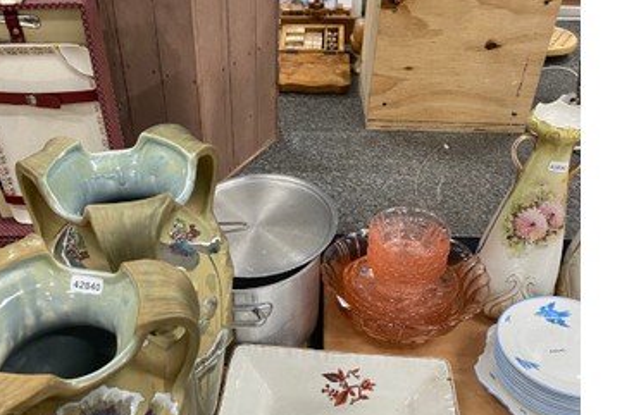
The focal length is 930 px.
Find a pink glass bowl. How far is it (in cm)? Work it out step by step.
Pixel: (397, 307)
Edges: (326, 284), (485, 302)
Span in the image = √((485 − 326)² + (302 − 284)²) = 160 px
True span ≈ 21.8 cm
Depth = focal length × true span ÷ span in the image = 930 × 21.8 ÷ 160 = 126.7 cm
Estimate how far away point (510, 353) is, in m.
1.188
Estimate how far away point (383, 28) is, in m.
1.720
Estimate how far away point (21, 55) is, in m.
1.282
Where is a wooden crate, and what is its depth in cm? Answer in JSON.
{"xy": [455, 35], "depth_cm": 171.4}
